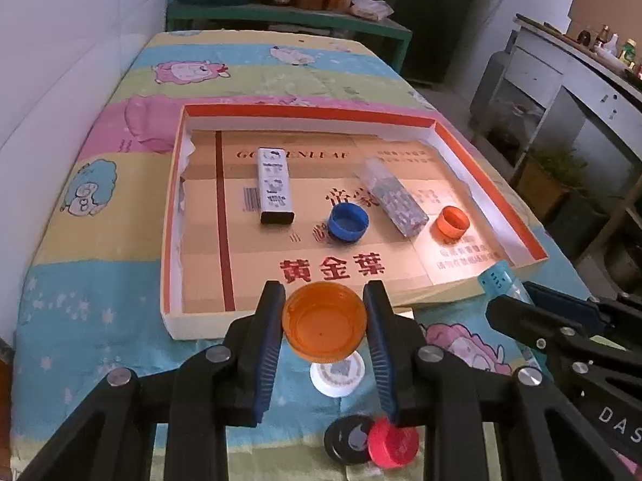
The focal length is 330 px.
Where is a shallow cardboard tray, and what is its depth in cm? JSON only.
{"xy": [199, 322], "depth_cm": 15.5}
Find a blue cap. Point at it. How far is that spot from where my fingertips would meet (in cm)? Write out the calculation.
Where the fingertips would meet: at (324, 291), depth ≈ 13.1 cm
Blue cap: at (348, 220), depth ≈ 26.2 cm
Forward = object depth - fingertip depth = 26.2 - 13.1 = 13.1 cm
Right of the fingertips ≈ 1.9 cm
Down from the fingertips ≈ -2.2 cm
Total distance = √(forward² + right² + down²) = √(13.1² + 1.9² + (-2.2)²) = 13.4 cm
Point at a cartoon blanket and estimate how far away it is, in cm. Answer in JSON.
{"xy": [85, 303], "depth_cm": 16.4}
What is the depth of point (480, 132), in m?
1.543
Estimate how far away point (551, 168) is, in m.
1.150
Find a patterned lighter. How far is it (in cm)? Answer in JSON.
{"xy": [395, 197], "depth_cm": 27.2}
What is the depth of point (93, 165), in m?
0.253
